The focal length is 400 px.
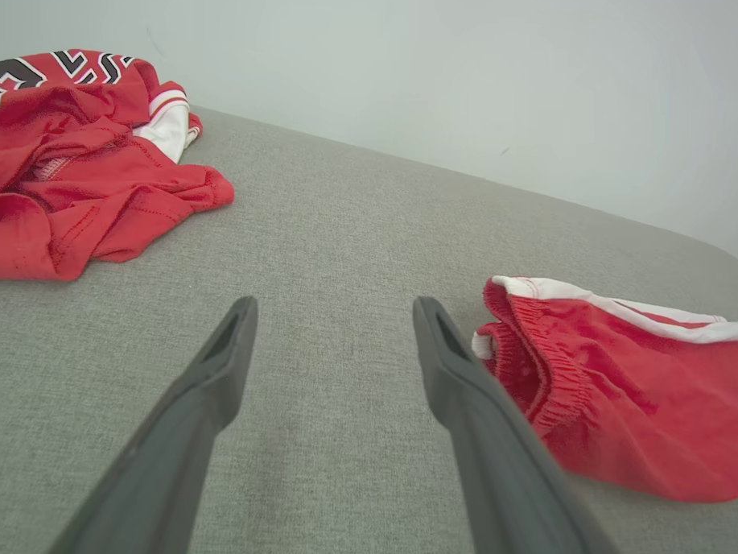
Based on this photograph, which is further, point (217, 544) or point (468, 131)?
point (468, 131)

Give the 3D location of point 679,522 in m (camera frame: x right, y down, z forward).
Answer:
(0.175, 0.139, 0.235)

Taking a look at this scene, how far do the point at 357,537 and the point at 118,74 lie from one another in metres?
0.362

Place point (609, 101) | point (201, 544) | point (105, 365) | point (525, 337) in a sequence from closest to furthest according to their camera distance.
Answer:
point (201, 544)
point (105, 365)
point (525, 337)
point (609, 101)

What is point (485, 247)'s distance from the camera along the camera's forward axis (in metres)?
0.351

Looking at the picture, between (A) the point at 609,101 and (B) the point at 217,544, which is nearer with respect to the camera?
(B) the point at 217,544

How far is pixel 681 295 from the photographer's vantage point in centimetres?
42.1

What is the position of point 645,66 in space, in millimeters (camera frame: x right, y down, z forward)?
(420, -320, 621)

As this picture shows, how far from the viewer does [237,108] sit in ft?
1.909

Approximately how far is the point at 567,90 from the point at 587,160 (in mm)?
140

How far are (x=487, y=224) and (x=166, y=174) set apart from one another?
0.932 feet

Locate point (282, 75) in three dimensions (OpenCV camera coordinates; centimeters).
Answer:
(-12.5, -29.5, 56.2)

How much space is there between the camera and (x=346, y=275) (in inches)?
10.48

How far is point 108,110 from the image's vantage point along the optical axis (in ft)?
0.913

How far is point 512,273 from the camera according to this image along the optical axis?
0.332 metres

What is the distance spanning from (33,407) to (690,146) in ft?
3.096

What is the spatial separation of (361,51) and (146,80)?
13.44 inches

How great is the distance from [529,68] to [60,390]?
2.230ft

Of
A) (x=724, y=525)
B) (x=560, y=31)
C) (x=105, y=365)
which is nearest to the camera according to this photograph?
(x=105, y=365)

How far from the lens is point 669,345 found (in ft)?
0.978

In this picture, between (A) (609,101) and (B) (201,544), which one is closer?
(B) (201,544)

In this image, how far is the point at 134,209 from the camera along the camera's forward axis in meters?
0.227

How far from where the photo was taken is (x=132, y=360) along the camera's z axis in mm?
183
